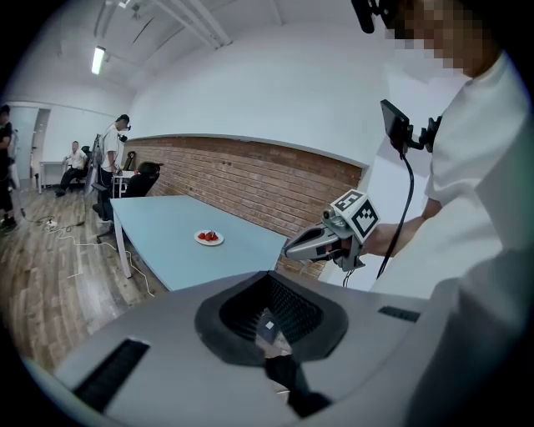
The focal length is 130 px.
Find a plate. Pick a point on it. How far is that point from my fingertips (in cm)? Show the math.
Where the fingertips would meet: at (275, 269), depth ≈ 11.0 cm
Plate: at (221, 238), depth ≈ 65.1 cm
Ahead = object depth - fingertip depth = 65.1 - 11.0 = 54.1 cm
Right of the fingertips ≈ -25.4 cm
Down from the fingertips ≈ 9.1 cm
Distance = √(ahead² + right² + down²) = √(54.1² + (-25.4)² + 9.1²) = 60.5 cm
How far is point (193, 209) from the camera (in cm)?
94.3
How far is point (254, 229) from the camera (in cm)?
92.9
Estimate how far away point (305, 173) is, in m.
0.880
